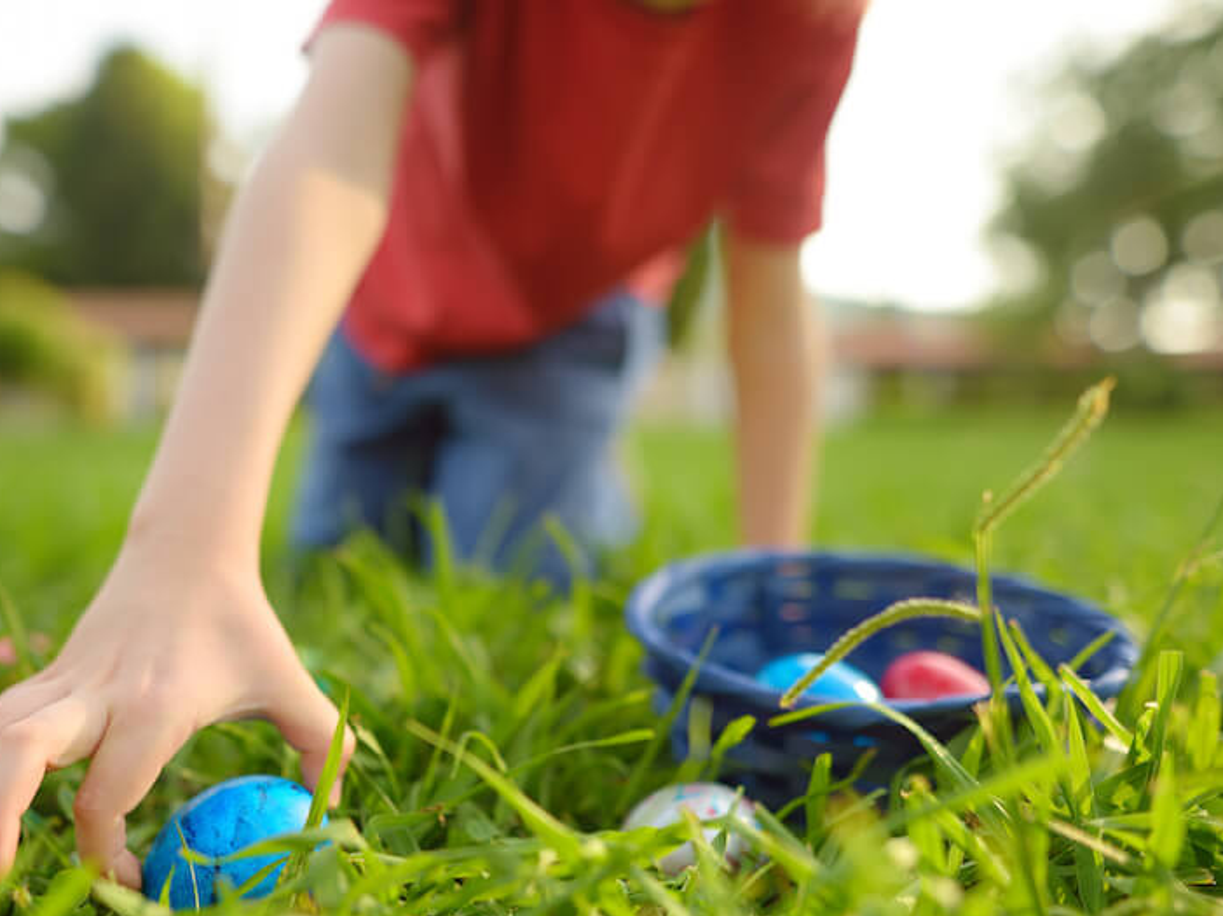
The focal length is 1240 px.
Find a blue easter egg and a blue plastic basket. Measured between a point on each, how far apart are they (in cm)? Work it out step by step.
Blue easter egg: pixel (224, 841), depth ≈ 36.7 cm
Blue plastic basket: pixel (810, 620), depth ≈ 58.9 cm
Difference across the image ≈ 23.1 cm
Depth difference = 58.9 − 36.7 = 22.2 cm
Total distance = √(difference across the image² + depth difference²) = √(23.1² + 22.2²) = 32.0 cm
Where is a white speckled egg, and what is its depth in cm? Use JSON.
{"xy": [700, 810], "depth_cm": 39.1}
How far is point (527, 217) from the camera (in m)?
0.774
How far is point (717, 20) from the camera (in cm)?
62.1
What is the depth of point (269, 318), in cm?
41.5
